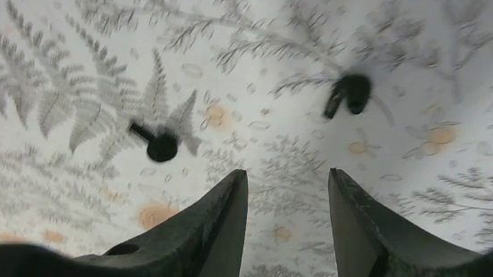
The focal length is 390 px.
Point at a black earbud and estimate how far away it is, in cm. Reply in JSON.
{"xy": [353, 87], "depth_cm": 17.9}
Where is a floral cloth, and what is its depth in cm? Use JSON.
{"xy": [184, 20], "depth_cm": 17.4}
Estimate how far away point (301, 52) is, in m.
0.175
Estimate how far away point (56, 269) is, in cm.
3.5
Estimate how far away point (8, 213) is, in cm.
31.3
